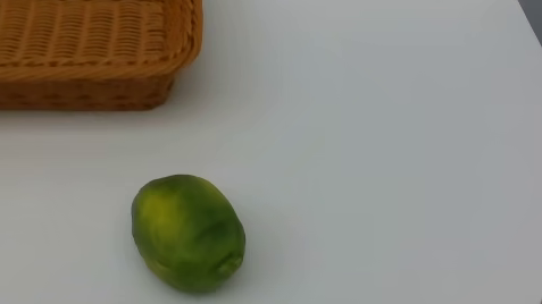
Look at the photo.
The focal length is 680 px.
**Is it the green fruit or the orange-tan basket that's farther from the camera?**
The orange-tan basket.

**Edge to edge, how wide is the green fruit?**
6.1 cm.

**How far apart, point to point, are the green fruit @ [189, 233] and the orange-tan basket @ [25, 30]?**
29.9 cm.

